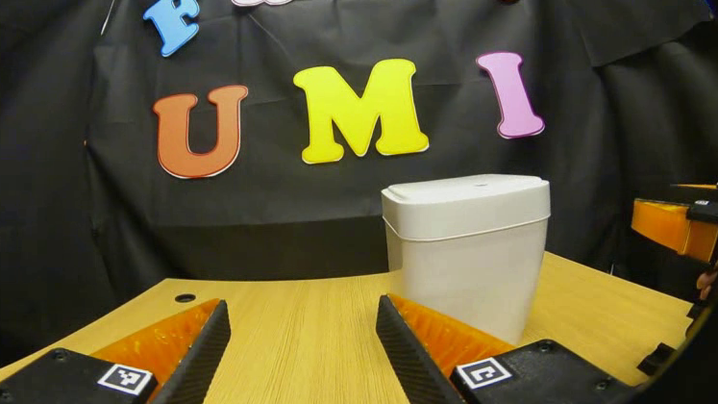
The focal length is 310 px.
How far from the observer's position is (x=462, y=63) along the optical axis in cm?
74.2

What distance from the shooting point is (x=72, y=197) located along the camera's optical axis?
0.567 metres

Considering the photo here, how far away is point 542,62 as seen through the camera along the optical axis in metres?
0.742

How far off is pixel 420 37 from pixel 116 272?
1183mm

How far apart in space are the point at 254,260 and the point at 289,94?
0.493 meters

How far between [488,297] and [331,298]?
0.367 m

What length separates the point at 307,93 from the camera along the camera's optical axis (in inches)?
28.66

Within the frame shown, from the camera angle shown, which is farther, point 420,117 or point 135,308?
point 420,117

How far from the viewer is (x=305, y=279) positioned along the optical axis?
0.760 m

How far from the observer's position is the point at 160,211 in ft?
2.264

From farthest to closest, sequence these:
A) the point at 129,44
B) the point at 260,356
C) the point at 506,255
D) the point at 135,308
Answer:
the point at 129,44 > the point at 135,308 > the point at 260,356 > the point at 506,255

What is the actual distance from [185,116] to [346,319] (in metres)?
0.677

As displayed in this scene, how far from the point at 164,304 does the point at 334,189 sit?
0.497 meters

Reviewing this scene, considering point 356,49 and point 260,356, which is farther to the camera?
point 356,49

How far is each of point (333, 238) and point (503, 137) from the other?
53.9 cm

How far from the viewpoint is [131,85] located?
639 mm

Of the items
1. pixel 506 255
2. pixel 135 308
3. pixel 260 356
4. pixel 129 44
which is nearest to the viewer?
pixel 506 255

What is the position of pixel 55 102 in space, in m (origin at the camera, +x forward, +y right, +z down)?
(0.476, -0.807, -0.290)

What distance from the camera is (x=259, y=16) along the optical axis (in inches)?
27.38

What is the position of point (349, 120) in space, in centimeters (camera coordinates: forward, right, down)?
(74.2, -2.0, -22.9)

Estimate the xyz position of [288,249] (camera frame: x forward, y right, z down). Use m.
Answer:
(0.745, -0.171, 0.137)

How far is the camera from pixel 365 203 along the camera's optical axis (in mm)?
749

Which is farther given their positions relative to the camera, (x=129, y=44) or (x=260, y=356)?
(x=129, y=44)
